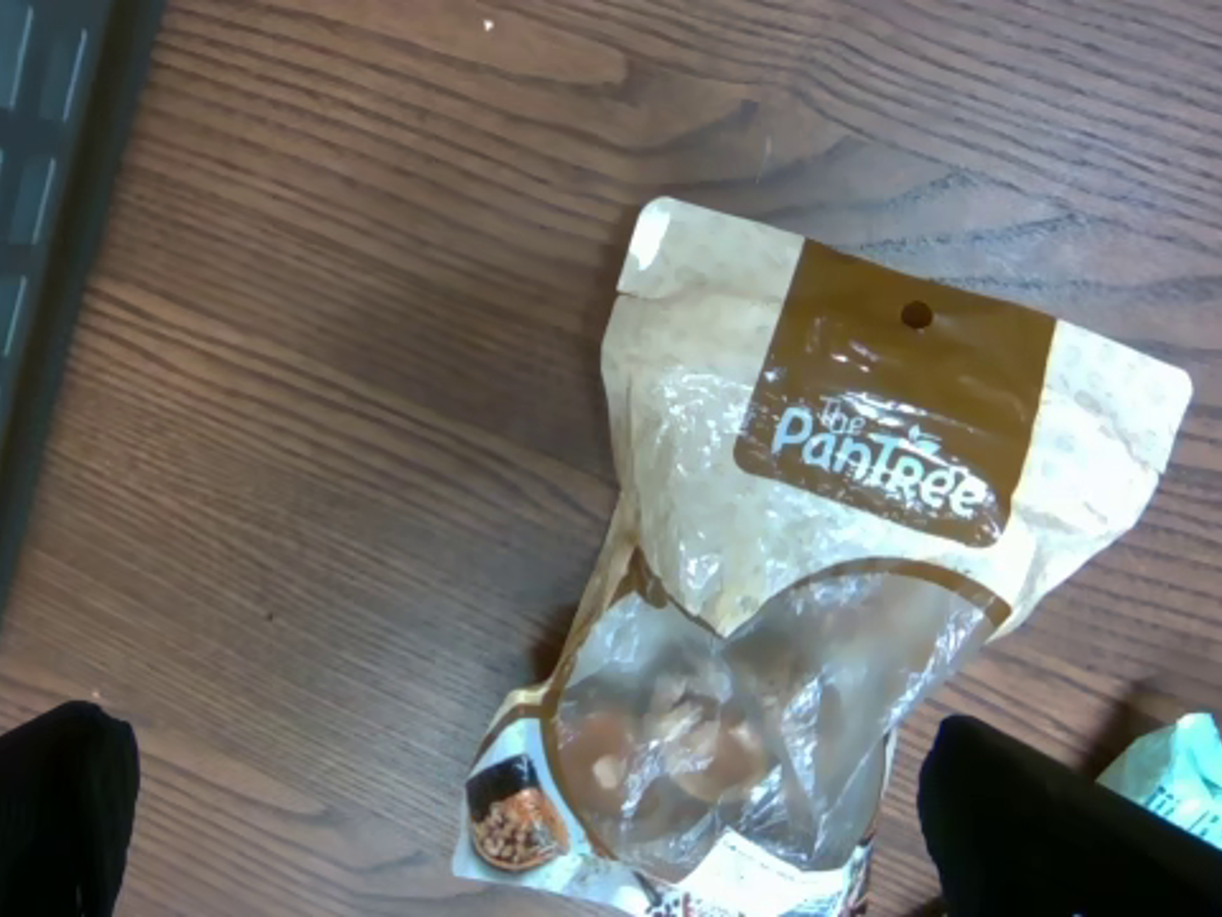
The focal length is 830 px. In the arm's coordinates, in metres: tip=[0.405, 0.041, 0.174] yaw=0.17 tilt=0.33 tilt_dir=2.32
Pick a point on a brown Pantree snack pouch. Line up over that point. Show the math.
Brown Pantree snack pouch: pixel (821, 587)
Where the gripper would land: (616, 483)
Error right in the picture: about 0.059 m
Error up in the picture: about -0.024 m
Picture right, in the arm's axes = (cos(yaw), sin(yaw)) = (cos(0.17), sin(0.17)) = (0.986, 0.169)
Picture up, in the arm's axes = (-sin(yaw), cos(yaw)) = (-0.169, 0.986)
Move = error right * picture right + error up * picture up = 0.059 * (0.986, 0.169) + (-0.024) * (-0.169, 0.986) = (0.062, -0.014) m
Goal = tip + move = (0.405, 0.041) + (0.062, -0.014) = (0.467, 0.027) m
Length of the move = sqrt(0.062^2 + (-0.014)^2) = 0.064 m
Lined up already (within 0.02 m)? 0.064 >= 0.02, so no
